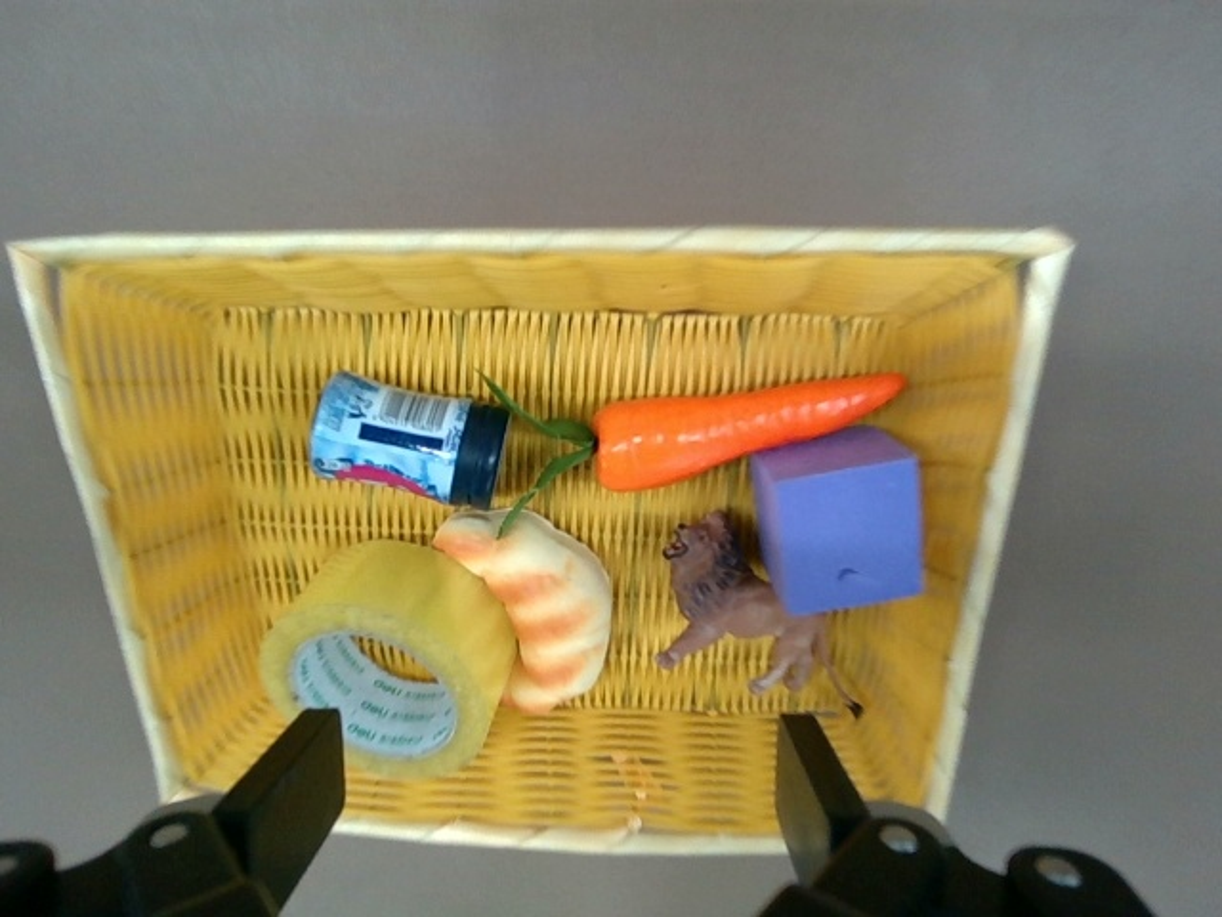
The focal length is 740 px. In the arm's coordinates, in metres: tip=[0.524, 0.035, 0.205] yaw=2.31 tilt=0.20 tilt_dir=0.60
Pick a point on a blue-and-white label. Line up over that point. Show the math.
Blue-and-white label: pixel (401, 436)
Going straight down, the gripper lands at: (597, 475)
Offset right in the picture ≈ -0.082 m
Offset up in the picture ≈ 0.022 m
Picture right, in the arm's axes = (cos(yaw), sin(yaw)) = (cos(2.31), sin(2.31)) = (-0.674, 0.739)
Picture up, in the arm's axes = (-sin(yaw), cos(yaw)) = (-0.739, -0.674)
Move = offset right × picture right + offset up × picture up = -0.082 × (-0.674, 0.739) + 0.022 × (-0.739, -0.674) = (0.039, -0.075) m
Target = tip + move = (0.524, 0.035) + (0.039, -0.075) = (0.563, -0.040) m
Distance to move = √(0.039² + (-0.075)²) = 0.085 m
Lined up before moving (within 0.02 m)? 0.085 ≥ 0.02, so no
